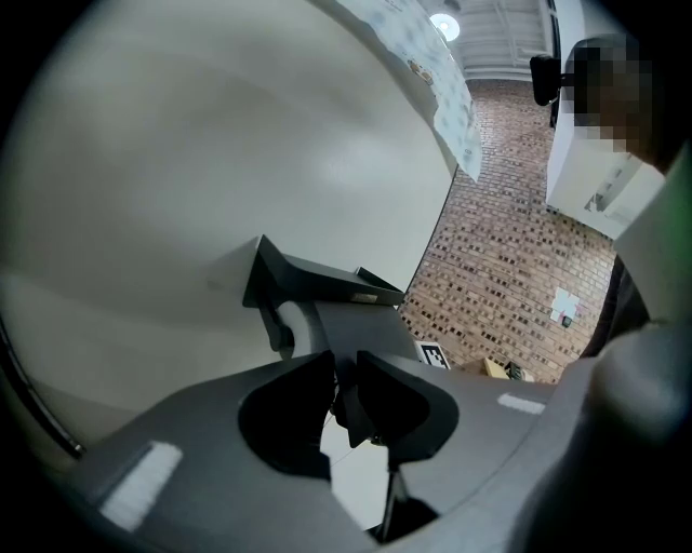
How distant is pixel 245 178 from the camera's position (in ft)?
0.455

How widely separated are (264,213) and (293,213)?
0.035 m

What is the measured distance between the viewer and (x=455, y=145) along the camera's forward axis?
0.312 m

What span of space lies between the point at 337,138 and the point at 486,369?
92.43 inches

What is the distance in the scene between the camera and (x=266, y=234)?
6.90 inches

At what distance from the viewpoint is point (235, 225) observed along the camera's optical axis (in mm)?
150

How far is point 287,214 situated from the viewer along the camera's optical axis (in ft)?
0.595

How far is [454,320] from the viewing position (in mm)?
1705

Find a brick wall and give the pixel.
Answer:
(508, 270)

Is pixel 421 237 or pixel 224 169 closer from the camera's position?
pixel 224 169

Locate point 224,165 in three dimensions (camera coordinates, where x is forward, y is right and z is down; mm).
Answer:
(120, -121, -108)

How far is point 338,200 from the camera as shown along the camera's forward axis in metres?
0.216

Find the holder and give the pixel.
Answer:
(324,283)

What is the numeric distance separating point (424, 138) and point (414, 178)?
10.0cm

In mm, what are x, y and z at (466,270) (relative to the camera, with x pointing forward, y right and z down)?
(1715, 1441, -50)

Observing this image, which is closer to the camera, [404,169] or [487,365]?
[404,169]

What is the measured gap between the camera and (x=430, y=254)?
6.781 feet

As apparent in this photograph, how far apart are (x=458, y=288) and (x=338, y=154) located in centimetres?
209.0

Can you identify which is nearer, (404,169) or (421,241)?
(404,169)
